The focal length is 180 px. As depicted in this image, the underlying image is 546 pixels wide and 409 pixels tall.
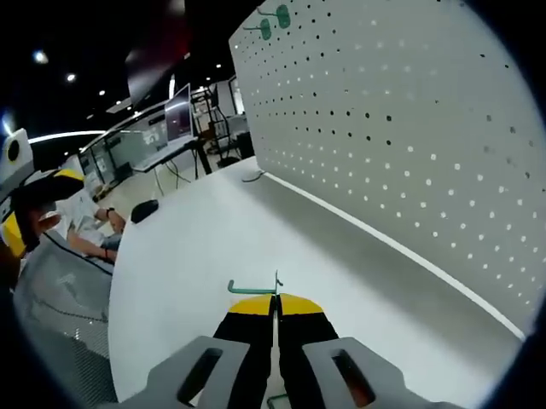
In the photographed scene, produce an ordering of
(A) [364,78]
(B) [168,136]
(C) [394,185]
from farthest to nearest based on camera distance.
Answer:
(B) [168,136]
(C) [394,185]
(A) [364,78]

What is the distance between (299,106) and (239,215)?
21.2cm

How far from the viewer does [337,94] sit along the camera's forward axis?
0.166 meters

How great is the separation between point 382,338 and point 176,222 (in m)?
0.401

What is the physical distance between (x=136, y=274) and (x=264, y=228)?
0.806 feet

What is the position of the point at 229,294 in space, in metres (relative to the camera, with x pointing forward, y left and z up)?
(0.190, 0.054, -0.097)

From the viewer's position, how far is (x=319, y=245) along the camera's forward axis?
0.749 ft

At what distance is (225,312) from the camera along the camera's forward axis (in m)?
0.170

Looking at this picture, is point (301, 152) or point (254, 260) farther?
point (301, 152)

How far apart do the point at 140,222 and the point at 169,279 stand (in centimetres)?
28.0

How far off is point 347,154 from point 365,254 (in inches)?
4.93

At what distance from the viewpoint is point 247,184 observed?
16.86 inches

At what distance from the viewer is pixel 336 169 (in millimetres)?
235

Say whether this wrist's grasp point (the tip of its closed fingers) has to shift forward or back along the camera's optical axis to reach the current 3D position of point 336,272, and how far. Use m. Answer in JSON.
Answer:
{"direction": "forward", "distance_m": 0.061}

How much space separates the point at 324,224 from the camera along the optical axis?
260 millimetres

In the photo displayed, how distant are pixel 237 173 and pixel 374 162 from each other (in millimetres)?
400

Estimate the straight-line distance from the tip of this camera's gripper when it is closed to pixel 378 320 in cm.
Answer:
10.0

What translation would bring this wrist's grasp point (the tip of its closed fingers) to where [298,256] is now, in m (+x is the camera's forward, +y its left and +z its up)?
(0.092, -0.016, -0.002)

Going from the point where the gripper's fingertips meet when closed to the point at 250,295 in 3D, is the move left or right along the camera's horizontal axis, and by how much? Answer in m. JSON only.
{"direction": "left", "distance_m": 0.040}

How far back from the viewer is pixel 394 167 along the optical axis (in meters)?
0.154

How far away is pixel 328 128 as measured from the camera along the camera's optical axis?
209 millimetres

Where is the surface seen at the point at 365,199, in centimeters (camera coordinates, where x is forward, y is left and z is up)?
(21.1, -11.5, 1.5)

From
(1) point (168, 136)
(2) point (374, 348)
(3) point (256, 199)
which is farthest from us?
(1) point (168, 136)

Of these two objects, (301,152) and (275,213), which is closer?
(301,152)

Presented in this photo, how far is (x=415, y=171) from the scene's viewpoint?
13.3cm

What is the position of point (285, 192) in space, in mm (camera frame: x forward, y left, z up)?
(359, -19, 38)

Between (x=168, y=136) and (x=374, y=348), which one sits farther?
(x=168, y=136)
